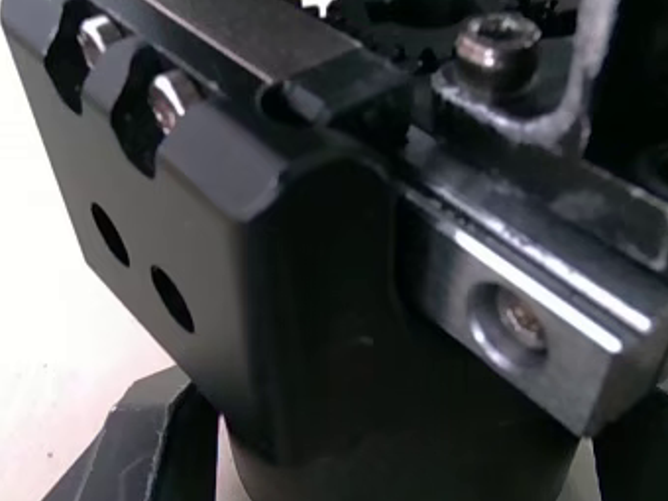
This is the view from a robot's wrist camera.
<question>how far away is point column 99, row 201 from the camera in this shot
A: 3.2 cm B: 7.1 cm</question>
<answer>B</answer>
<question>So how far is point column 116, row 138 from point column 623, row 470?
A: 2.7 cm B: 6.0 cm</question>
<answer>B</answer>
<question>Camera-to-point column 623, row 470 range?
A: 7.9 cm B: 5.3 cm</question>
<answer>A</answer>
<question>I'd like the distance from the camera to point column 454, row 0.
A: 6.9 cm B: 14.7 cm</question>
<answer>A</answer>
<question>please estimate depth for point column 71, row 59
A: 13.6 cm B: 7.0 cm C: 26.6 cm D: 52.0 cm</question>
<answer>B</answer>
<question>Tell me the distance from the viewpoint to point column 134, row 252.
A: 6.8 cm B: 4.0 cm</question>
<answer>A</answer>
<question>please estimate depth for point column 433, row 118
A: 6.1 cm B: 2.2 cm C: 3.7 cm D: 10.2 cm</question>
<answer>A</answer>
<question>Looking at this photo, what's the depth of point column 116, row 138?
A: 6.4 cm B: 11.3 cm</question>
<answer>A</answer>
